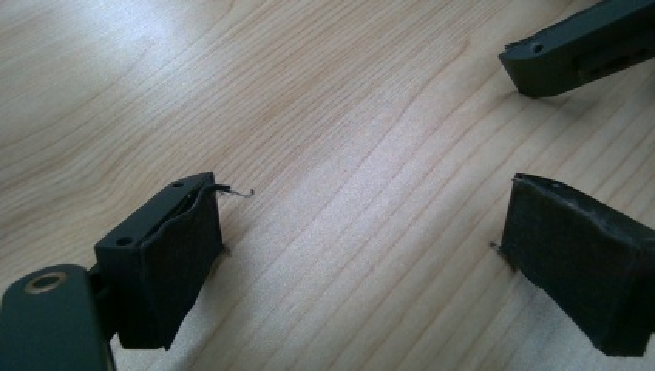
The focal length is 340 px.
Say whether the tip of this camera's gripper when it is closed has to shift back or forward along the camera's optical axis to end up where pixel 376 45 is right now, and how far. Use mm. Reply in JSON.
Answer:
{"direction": "forward", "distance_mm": 23}

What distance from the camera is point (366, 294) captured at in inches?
3.66

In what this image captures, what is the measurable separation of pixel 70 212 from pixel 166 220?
6.0 centimetres

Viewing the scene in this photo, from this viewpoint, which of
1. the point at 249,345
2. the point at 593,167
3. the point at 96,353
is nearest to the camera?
the point at 96,353

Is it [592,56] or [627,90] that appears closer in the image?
[592,56]

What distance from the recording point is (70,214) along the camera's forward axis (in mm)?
104

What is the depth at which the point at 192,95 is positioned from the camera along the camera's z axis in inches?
4.91

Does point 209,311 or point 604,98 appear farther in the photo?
point 604,98

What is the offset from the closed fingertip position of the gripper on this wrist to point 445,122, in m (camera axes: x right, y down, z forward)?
(0.032, -0.024, 0.006)

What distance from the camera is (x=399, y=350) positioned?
87 millimetres

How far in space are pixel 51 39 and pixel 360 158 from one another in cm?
13.9

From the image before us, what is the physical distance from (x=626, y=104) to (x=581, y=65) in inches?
1.37

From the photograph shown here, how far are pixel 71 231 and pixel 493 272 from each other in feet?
0.415

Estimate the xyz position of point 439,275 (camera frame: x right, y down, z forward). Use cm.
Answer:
(3.2, 2.6, 9.5)

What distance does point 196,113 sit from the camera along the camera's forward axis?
0.121m

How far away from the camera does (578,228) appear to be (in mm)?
65

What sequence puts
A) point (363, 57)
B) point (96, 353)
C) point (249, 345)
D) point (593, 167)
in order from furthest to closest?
point (363, 57) → point (593, 167) → point (249, 345) → point (96, 353)

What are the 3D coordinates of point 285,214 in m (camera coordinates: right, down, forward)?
(-0.013, 0.009, 0.104)

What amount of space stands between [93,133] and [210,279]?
70 mm

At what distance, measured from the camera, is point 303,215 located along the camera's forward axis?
0.339 feet

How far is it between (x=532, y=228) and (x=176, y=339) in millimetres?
94

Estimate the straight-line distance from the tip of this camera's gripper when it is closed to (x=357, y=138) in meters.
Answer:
0.019

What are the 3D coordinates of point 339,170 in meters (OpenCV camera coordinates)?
(0.004, -0.005, 0.110)

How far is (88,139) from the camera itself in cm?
11.6

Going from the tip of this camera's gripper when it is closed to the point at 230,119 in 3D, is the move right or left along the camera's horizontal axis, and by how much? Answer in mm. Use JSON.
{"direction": "left", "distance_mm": 44}

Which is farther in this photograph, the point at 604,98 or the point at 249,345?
the point at 604,98

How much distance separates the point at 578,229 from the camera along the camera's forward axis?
0.065 meters
